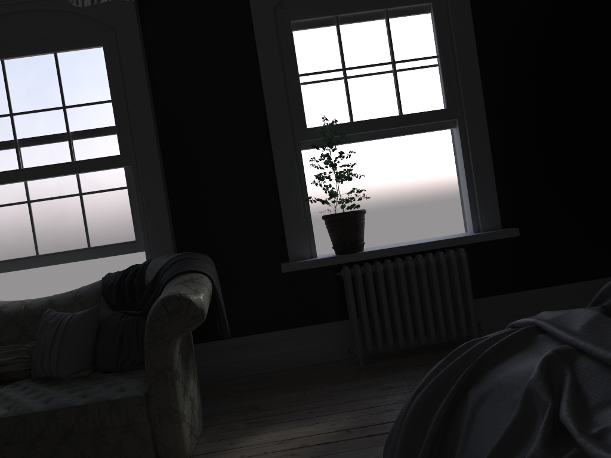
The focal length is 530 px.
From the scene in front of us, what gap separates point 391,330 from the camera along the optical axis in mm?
4257

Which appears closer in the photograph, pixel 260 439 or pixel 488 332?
pixel 260 439

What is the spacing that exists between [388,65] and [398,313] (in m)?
2.09

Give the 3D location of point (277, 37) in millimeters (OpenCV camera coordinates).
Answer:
(-233, -1697, 4435)

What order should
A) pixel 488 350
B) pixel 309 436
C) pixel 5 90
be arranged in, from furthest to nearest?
pixel 5 90 > pixel 309 436 > pixel 488 350

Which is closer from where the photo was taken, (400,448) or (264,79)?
(400,448)

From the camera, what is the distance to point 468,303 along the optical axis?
429 cm

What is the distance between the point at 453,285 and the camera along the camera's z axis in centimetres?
437

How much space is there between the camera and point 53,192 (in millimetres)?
4417

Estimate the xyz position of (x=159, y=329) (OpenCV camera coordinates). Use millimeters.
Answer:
(-789, 487, 2862)

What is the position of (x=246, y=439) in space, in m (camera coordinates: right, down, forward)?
(-0.35, 1.18, 3.12)

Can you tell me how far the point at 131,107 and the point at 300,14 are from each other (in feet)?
5.25

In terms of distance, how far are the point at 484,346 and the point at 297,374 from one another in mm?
2503

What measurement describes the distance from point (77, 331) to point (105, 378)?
15.9 inches

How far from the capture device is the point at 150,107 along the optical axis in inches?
171

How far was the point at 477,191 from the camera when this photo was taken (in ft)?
14.8

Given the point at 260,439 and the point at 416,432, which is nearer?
the point at 416,432

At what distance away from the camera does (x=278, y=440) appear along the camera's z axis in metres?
3.04

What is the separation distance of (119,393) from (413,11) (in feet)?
12.3

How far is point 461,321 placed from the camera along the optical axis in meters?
4.28

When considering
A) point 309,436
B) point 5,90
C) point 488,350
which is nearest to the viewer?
point 488,350

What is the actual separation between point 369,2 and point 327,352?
3000 mm

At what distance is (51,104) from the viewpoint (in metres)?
4.35
